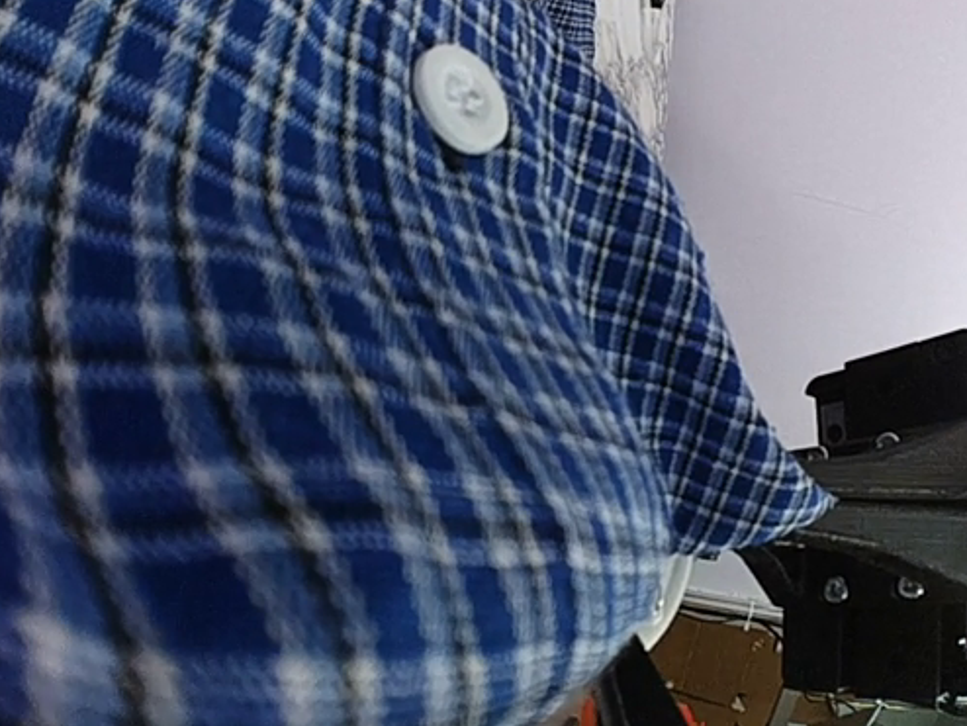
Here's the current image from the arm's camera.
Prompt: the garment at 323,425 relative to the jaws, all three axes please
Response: left by 1.3 cm, then up by 6.6 cm, then back by 3.3 cm

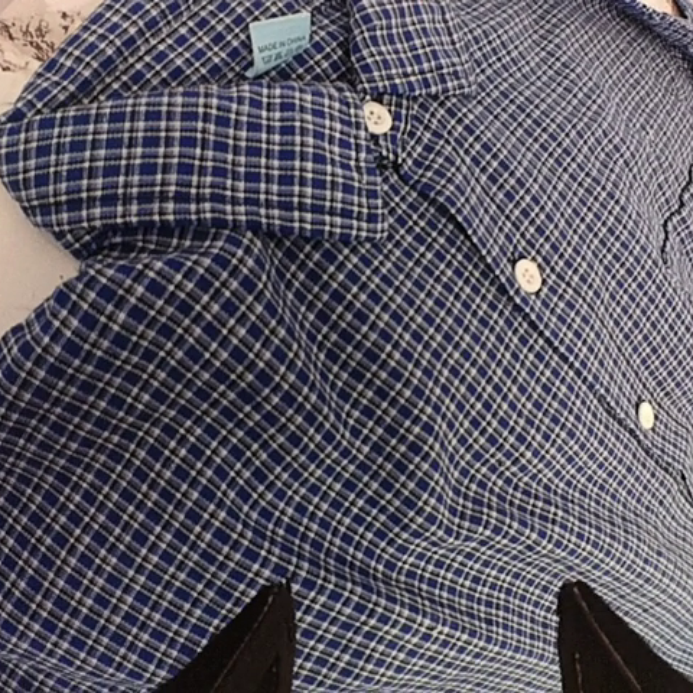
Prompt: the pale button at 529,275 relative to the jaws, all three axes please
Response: right by 4.2 cm, then up by 3.8 cm, then forward by 12.3 cm

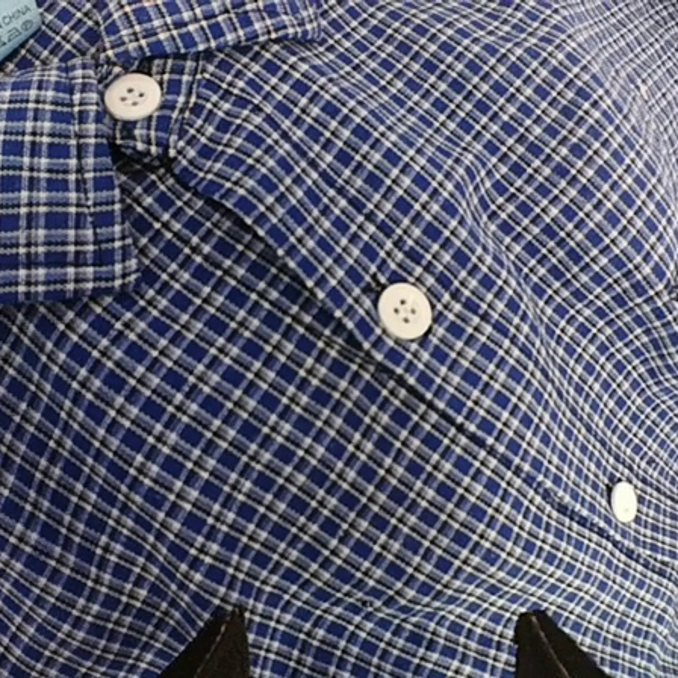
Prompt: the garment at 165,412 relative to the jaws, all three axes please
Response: left by 3.7 cm, then up by 4.6 cm, then forward by 1.0 cm

